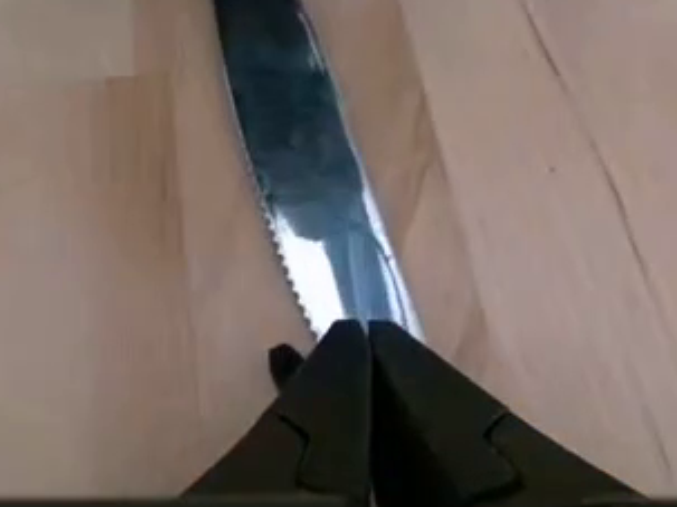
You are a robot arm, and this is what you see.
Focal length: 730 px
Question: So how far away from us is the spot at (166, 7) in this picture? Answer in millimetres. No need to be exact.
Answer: 164 millimeters.

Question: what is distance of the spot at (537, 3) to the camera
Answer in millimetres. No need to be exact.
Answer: 175 millimeters.

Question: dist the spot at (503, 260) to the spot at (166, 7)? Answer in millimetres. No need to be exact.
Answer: 95 millimeters.

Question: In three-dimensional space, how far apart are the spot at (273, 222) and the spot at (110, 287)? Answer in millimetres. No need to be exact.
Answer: 34 millimeters.

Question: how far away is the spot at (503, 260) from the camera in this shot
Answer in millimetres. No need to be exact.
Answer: 146 millimeters.

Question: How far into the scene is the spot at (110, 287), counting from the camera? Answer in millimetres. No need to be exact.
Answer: 139 millimeters.

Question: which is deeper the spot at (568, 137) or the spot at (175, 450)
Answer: The spot at (568, 137).

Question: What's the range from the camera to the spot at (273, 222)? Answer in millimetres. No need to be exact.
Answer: 145 millimeters.

